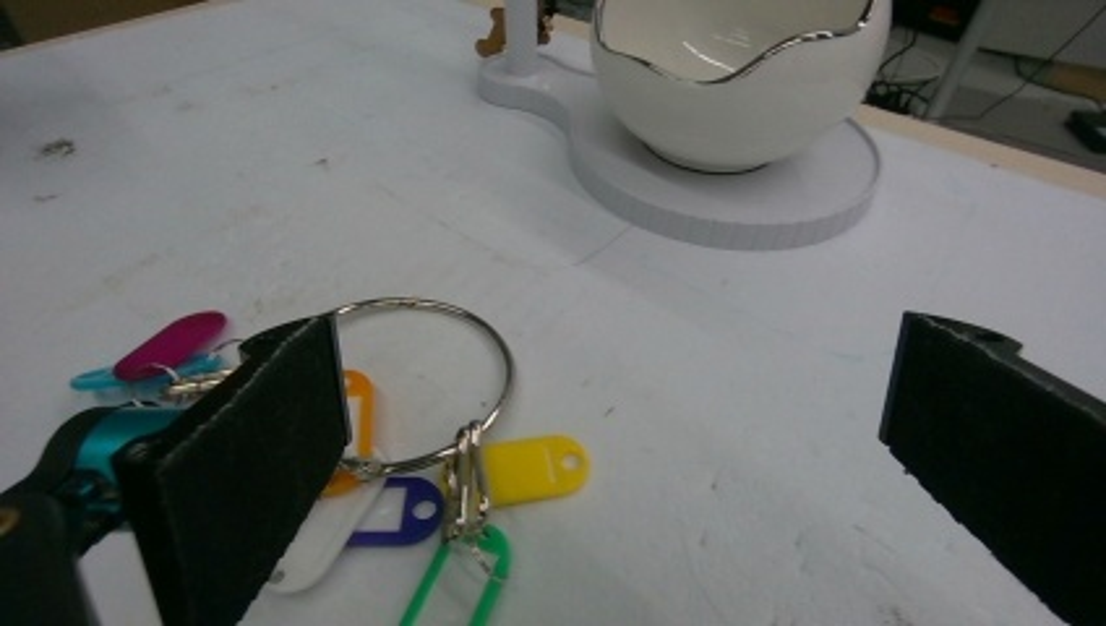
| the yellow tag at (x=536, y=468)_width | 0.020m |
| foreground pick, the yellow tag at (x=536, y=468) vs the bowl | the yellow tag |
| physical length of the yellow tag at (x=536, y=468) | 0.034m |
